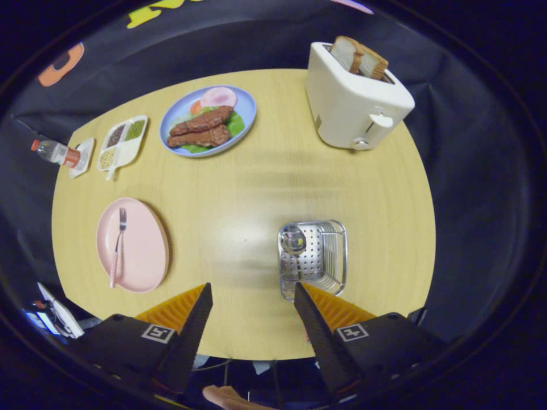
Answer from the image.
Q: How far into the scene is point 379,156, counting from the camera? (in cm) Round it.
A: 32 cm
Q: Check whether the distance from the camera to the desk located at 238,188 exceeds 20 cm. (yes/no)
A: yes
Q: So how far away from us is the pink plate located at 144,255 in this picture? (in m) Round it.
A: 0.28 m
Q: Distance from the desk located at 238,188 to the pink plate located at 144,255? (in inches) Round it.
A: 9 in
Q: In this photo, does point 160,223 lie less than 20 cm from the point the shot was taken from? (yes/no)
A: no
